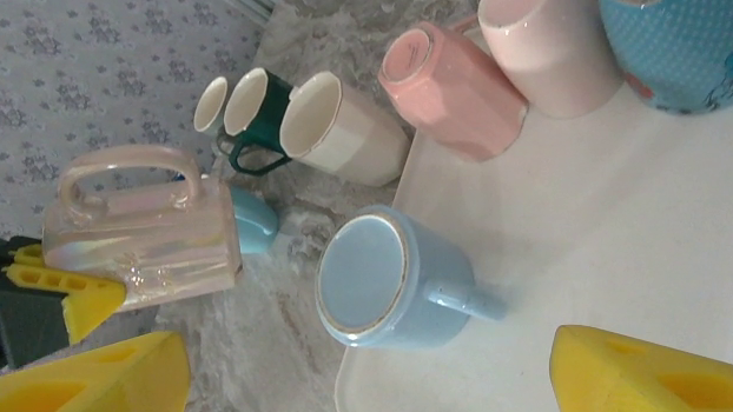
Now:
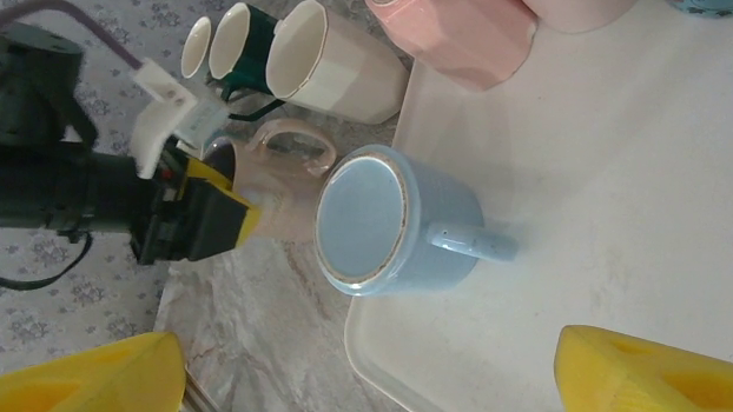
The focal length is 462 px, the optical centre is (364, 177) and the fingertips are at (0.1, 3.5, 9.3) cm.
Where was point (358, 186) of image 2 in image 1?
[362, 242]
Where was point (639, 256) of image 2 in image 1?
[617, 319]
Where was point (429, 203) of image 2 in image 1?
[427, 261]
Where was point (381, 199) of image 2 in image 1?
[382, 255]
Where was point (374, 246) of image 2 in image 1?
[373, 299]
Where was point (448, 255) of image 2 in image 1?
[442, 311]
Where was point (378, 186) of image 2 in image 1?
[381, 243]
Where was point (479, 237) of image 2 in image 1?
[472, 295]
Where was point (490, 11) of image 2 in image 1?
[488, 94]
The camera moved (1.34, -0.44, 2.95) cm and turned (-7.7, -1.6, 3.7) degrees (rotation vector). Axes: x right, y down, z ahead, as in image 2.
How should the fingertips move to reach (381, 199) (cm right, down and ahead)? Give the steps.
In image 1: (382, 255)
Lens distortion: small
With the camera's turn undone = (382, 255) rotated by (7.7, 1.6, -3.7) degrees = (398, 191)
Shift in x = 398 - 381 = 17 px
Pixels from centre = 398 - 364 = 34 px
Depth = (focal length * move right - pixels from centre * move ahead) / shift = (462 * 1.34 - 34 * 2.95) / 17 = (619.08 - 100.3) / 17 = 518.78 / 17 = 30.5 cm
Right of the camera = (x - centre x) * depth / focal length = (381 - 364) * 30.5 / 462 = 1.1 cm
Down from the camera = (y - centre y) * depth / focal length = (199 - 177) * 30.5 / 462 = 1.5 cm
From the fingertips = (right, down, depth) - fingertips = (1.1, 1.5, 30.5) - (0.1, 3.5, 9.3) = (1.0, -2.0, 21.2) cm
Between the fingers? no
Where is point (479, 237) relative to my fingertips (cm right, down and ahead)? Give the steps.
In image 1: (472, 295)
Lens distortion: small, but the shift is too small to rely on once the turn is undone
Depth ≈ 26.6 cm
Right of the camera = (x - centre x) * depth / focal length = (479 - 364) * 26.6 / 462 = 6.6 cm
Down from the camera = (y - centre y) * depth / focal length = (237 - 177) * 26.6 / 462 = 3.5 cm
From the fingertips = (right, down, depth) - fingertips = (6.6, 3.5, 26.6) - (0.1, 3.5, 9.3) = (6.5, 0.0, 17.3) cm
Between the fingers? no
